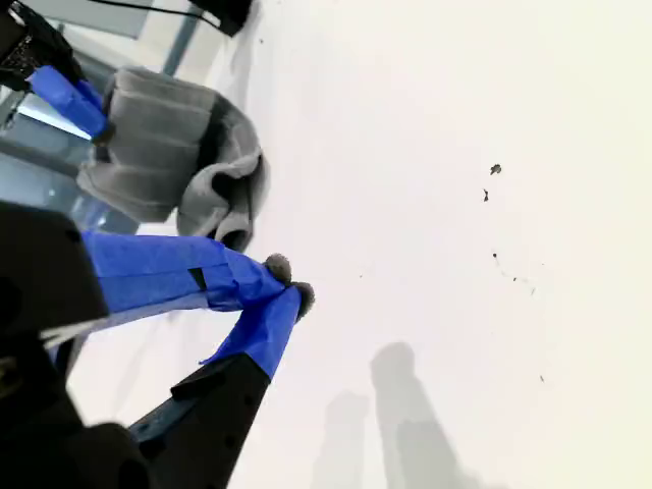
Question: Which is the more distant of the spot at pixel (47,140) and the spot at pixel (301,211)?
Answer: the spot at pixel (47,140)

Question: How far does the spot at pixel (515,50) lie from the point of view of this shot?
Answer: about 152 millimeters

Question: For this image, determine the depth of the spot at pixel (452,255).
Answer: about 147 millimeters

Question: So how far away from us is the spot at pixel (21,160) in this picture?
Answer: about 1812 millimeters

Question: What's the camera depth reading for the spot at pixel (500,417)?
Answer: about 117 millimeters

